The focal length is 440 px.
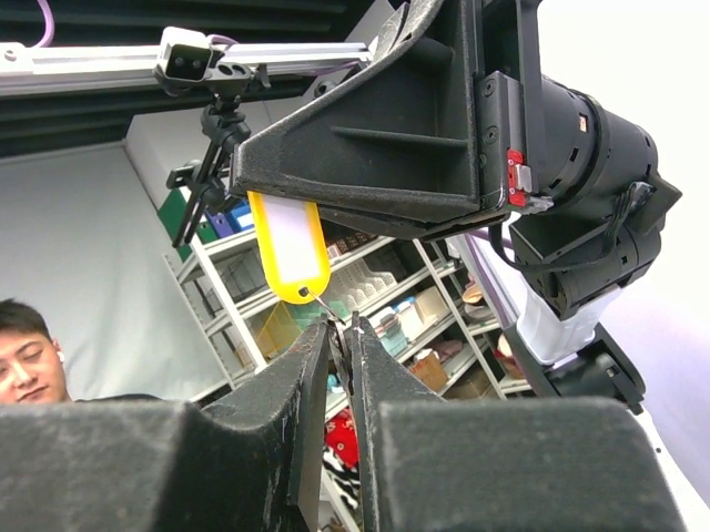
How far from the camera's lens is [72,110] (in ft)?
7.688

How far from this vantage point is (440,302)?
2756 mm

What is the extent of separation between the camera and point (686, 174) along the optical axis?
1.679ft

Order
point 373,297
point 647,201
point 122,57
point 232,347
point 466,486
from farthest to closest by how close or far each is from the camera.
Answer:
1. point 373,297
2. point 232,347
3. point 122,57
4. point 647,201
5. point 466,486

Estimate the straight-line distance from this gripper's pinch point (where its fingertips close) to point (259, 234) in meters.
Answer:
0.042

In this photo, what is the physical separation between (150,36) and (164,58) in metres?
2.205

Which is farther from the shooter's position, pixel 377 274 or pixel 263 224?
pixel 377 274

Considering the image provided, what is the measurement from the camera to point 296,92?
10.713 feet

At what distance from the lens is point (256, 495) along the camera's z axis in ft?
0.182

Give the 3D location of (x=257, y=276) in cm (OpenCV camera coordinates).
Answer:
(-52.5, 4.3, 228.8)

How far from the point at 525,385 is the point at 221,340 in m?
1.734

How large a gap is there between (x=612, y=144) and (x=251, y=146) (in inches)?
6.54

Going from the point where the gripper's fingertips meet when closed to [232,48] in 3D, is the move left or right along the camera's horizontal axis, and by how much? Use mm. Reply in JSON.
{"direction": "left", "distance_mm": 138}

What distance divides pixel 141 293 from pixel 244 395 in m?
2.574

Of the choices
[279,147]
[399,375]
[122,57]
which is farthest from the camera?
[122,57]

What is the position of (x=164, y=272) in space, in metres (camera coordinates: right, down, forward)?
(-1.104, 0.021, 2.478)

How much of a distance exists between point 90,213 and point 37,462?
9.259 feet

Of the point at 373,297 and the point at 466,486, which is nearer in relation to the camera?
the point at 466,486

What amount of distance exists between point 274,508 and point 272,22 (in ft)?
9.679

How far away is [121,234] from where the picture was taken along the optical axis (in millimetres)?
2446

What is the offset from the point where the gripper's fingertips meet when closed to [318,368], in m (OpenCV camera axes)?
(-0.003, 0.004, -0.046)

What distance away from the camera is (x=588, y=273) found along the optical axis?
0.267 meters

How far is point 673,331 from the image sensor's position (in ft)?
1.918

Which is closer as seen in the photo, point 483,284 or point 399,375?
point 399,375

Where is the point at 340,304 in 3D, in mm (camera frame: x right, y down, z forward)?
(-103, 206, 2509)

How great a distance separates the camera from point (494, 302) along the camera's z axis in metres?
0.736

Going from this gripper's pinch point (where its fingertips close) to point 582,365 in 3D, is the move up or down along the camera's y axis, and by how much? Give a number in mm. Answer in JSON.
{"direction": "down", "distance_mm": 81}
